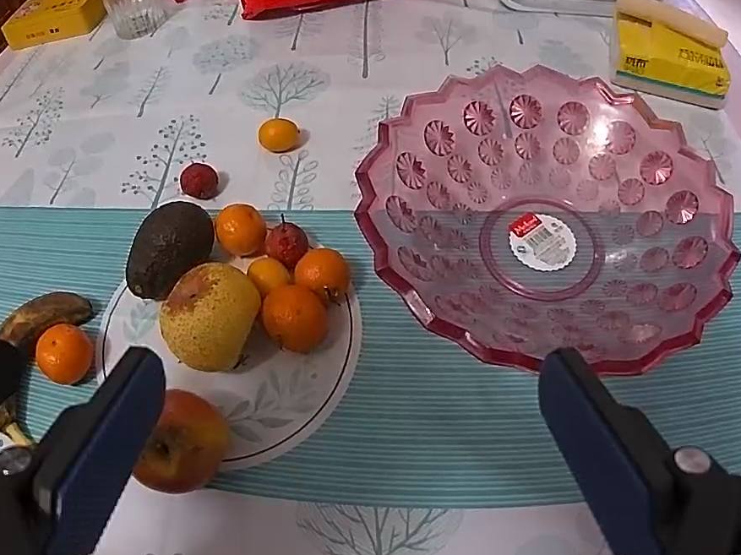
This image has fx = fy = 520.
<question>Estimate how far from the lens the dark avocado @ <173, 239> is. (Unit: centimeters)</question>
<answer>35.8 cm.</answer>
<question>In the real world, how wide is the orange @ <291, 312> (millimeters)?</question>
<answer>45 mm.</answer>
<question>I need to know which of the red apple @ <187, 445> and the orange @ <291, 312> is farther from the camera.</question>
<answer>The orange.</answer>
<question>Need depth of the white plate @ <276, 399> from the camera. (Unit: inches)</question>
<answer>12.7 in.</answer>
